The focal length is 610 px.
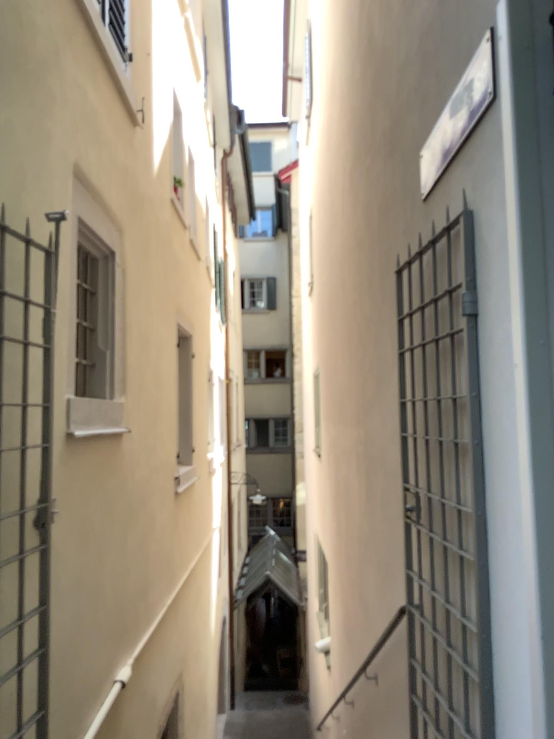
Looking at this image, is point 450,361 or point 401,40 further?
point 401,40

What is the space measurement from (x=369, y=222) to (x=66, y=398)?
7.24 feet

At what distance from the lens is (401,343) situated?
2.92 meters

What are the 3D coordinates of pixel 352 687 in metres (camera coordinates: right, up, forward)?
(0.53, -2.31, 4.40)

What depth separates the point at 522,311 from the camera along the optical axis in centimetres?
157

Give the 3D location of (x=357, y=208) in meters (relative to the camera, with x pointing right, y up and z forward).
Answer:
(0.56, 1.12, 4.29)

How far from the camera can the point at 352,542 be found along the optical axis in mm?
4641

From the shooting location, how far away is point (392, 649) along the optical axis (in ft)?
12.2

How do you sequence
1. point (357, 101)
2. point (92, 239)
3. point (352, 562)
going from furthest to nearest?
point (352, 562) > point (357, 101) > point (92, 239)

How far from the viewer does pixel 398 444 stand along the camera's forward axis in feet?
11.1

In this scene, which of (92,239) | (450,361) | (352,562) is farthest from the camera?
(352,562)

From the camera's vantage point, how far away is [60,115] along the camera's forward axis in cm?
277

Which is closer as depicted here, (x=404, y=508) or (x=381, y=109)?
(x=404, y=508)

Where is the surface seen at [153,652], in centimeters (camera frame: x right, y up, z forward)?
(-95, -217, 464)

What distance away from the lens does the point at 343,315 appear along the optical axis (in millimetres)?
4938

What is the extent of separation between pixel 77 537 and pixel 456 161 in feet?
8.03

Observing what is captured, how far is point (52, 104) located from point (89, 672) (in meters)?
2.77

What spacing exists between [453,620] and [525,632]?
0.62 m

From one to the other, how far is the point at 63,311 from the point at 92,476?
3.42ft

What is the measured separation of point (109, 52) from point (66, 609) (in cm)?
307

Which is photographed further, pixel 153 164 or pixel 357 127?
pixel 153 164

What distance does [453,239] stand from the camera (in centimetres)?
212

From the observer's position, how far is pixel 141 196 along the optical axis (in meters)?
4.53
